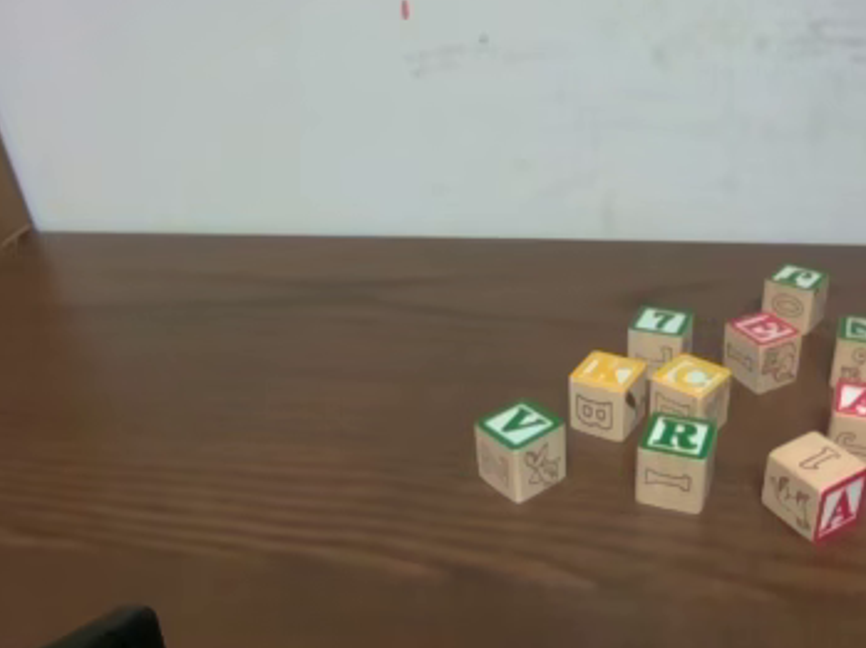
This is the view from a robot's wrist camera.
Input: What's the minimum gripper opening that fits around the wooden cube at x=519, y=438?
Output: 4.3 centimeters
Input: What's the camera's distance to the wooden cube at x=519, y=438?
Output: 35.4 centimeters
